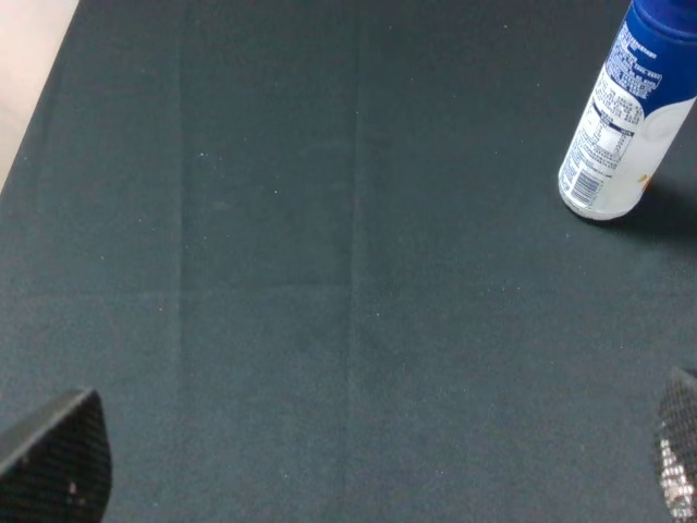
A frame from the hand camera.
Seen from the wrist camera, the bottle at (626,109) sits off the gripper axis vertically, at 1.6 cm up.
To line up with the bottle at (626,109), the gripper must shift right.
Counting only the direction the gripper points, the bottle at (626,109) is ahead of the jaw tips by 24.0 cm.
